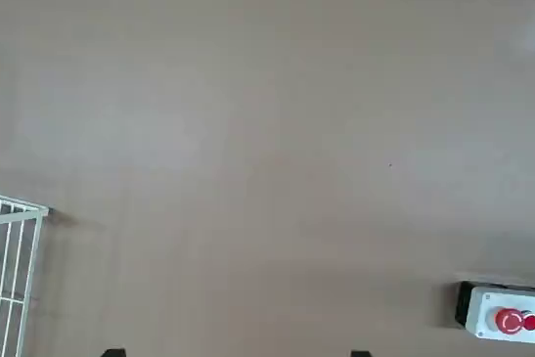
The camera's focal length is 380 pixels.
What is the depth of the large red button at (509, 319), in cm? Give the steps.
Actual size: about 3.7 cm
Edges: (509, 308), (509, 334)
Apparent size = 334 - 308 = 26 px
Distance from the camera = focal length * actual size / apparent size = 380 * 3.7 / 26 = 54.1 cm
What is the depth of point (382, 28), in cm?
56.5
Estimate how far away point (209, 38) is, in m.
0.570
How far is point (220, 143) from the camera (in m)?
0.592
